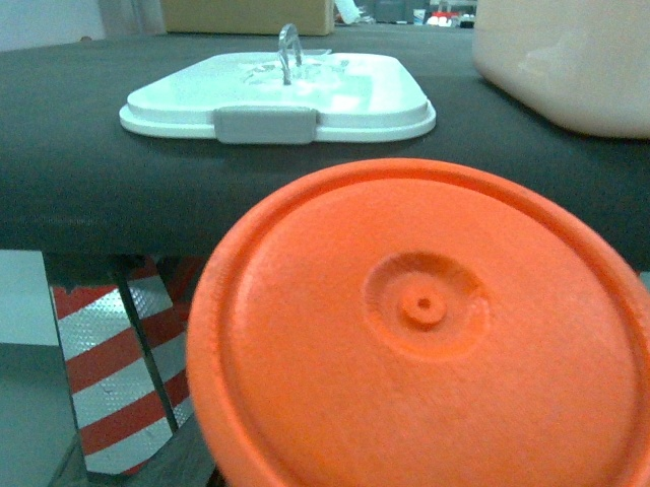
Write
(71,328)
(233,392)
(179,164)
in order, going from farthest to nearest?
(71,328)
(179,164)
(233,392)

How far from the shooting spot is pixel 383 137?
272 mm

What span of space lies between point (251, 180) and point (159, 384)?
0.581 meters

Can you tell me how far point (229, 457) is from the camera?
5.7 centimetres

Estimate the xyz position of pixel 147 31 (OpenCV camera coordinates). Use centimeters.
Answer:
(-54.8, -66.2, 121.2)

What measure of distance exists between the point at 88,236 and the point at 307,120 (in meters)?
0.165

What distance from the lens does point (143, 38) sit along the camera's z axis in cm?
98.8

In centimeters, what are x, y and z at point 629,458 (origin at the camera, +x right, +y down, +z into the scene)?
(4.0, 2.8, 5.5)

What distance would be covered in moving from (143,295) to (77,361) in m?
0.151

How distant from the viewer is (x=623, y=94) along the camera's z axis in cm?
24.1

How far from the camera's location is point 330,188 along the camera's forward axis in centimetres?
7.5

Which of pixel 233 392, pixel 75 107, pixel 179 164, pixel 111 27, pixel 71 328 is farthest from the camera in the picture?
pixel 111 27

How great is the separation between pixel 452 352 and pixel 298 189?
0.038 m

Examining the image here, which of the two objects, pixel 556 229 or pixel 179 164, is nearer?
pixel 556 229

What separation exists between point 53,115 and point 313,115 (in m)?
0.219

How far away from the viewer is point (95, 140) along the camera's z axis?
0.913 ft

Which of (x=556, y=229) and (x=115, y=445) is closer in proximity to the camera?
(x=556, y=229)

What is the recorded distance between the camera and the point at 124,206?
0.847 ft

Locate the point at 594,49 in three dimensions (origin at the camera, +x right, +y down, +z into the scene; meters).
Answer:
(0.152, -0.120, 0.237)

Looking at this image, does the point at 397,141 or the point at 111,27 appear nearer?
the point at 397,141

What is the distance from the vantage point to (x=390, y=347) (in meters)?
0.066

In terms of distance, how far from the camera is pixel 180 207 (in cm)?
25.5

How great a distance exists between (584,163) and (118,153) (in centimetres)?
29.9
